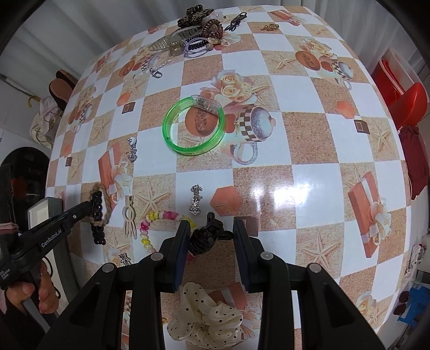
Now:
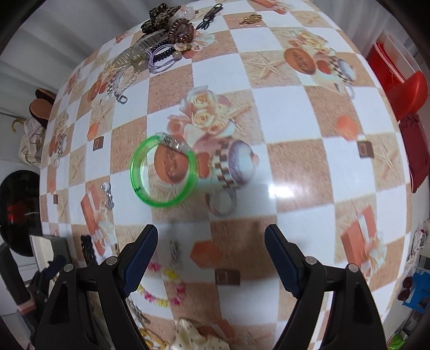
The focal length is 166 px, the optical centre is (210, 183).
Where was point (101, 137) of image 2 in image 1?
[132, 103]
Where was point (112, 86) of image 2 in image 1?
[146, 65]
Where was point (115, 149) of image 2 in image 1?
[146, 111]
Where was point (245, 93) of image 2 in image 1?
[265, 77]
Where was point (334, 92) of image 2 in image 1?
[334, 84]
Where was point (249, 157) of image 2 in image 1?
[268, 120]
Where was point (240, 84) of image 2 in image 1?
[261, 71]
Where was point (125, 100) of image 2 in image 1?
[160, 75]
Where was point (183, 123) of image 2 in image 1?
[214, 93]
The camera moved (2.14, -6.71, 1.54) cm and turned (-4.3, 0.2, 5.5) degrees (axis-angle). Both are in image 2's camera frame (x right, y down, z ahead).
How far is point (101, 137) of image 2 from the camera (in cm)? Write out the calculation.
Same point in image 1: (132, 103)
Lens distortion: too large to triangulate
Estimated depth ≈ 20.0 cm
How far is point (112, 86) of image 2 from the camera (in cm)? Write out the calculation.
Same point in image 1: (146, 65)
Lens distortion: too large to triangulate
Estimated depth ≈ 20.9 cm
